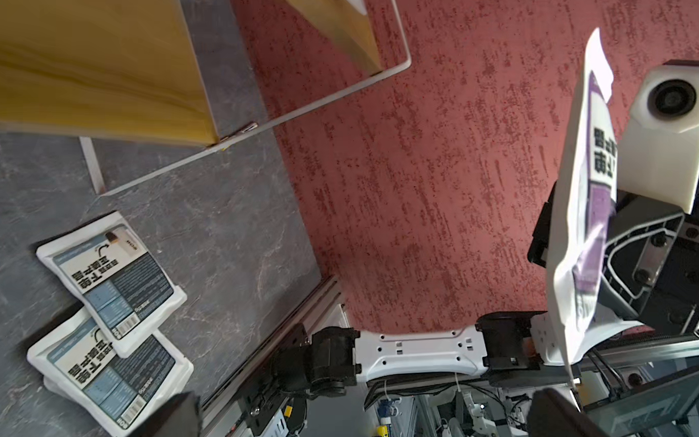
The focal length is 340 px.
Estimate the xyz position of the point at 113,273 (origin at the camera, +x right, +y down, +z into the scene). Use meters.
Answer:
(-0.243, 0.052, 0.369)

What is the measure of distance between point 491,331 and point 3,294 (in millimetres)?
551

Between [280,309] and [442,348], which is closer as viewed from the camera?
[442,348]

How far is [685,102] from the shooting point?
0.19 metres

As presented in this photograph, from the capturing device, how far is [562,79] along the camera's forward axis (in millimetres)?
648

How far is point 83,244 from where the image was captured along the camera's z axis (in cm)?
35.7

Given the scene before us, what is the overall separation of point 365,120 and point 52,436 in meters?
0.67

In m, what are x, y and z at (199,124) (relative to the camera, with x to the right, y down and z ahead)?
(-0.138, -0.082, 0.325)

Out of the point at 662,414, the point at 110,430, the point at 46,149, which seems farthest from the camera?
the point at 662,414

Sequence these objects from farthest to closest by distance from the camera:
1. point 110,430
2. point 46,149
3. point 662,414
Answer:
1. point 662,414
2. point 46,149
3. point 110,430

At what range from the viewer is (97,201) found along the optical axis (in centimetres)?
39.1

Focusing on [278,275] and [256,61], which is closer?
[278,275]

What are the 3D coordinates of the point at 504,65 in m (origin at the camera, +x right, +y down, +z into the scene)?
(0.313, -0.288, 0.673)

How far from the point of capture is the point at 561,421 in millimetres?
79

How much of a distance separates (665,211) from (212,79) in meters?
0.65

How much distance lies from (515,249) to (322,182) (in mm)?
458

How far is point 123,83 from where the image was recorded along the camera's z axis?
0.855 feet

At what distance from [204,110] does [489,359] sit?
471 millimetres

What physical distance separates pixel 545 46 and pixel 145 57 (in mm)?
680

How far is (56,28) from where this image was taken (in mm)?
225

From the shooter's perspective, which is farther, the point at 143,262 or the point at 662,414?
the point at 662,414

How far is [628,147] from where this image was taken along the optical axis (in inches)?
8.36

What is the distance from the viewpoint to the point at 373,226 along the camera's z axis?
0.82 meters
